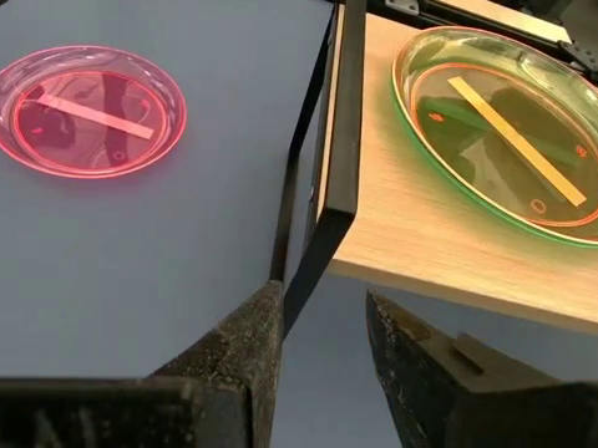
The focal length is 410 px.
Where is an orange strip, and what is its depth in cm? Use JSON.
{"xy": [508, 132], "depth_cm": 22.7}
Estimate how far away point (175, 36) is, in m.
0.43
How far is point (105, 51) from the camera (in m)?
0.38
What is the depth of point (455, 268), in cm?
16.7
